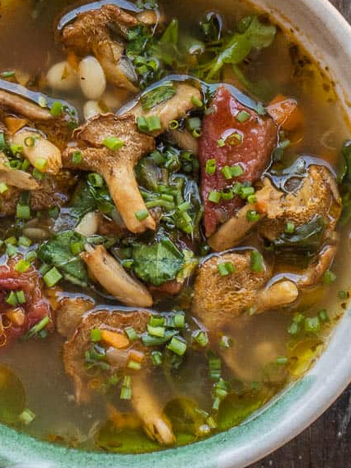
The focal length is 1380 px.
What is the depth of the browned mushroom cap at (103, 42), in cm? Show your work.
Endpoints: (109, 3), (109, 84)
True size ≈ 2.6 cm
Apparent size = 84 − 3 = 81 px
Distance = focal length × true size / apparent size = 1380 × 2.6 / 81 = 44.3 cm
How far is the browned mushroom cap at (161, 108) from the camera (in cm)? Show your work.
Endpoints: (135, 125), (197, 84)
True size ≈ 2.4 cm
Apparent size = √((197 − 135)² + (125 − 84)²) = 74 px
Distance = focal length × true size / apparent size = 1380 × 2.4 / 74 = 44.8 cm
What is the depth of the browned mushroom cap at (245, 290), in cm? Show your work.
Endpoints: (195, 316), (294, 281)
True size ≈ 3.4 cm
Apparent size = √((294 − 195)² + (316 − 281)²) = 105 px
Distance = focal length × true size / apparent size = 1380 × 3.4 / 105 = 44.7 cm
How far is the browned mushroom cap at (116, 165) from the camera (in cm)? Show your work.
Endpoints: (72, 137), (155, 225)
True size ≈ 3.9 cm
Apparent size = √((155 − 72)² + (225 − 137)²) = 121 px
Distance = focal length × true size / apparent size = 1380 × 3.9 / 121 = 44.5 cm
